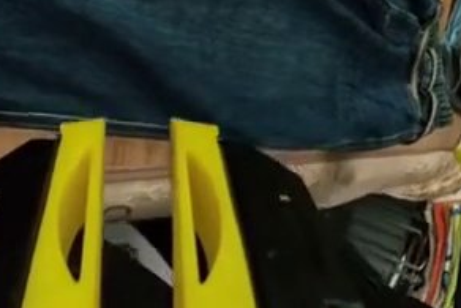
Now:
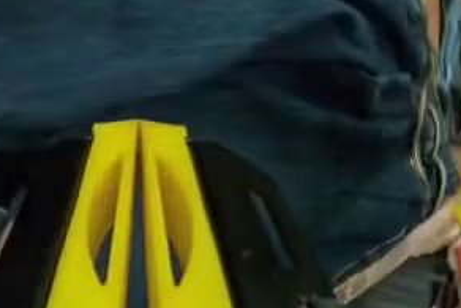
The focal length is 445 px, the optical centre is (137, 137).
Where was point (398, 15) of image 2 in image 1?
out of view
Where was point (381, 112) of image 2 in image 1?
[389, 33]
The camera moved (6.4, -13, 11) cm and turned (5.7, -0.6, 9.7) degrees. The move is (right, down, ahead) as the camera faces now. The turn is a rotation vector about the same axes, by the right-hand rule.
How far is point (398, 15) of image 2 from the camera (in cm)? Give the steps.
Match in image 1: out of view, so can't triangulate
Estimated depth ≈ 49.9 cm
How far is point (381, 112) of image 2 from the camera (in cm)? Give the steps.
Match in image 1: (389, 33)
Lens distortion: too large to triangulate
Estimated depth ≈ 49.1 cm
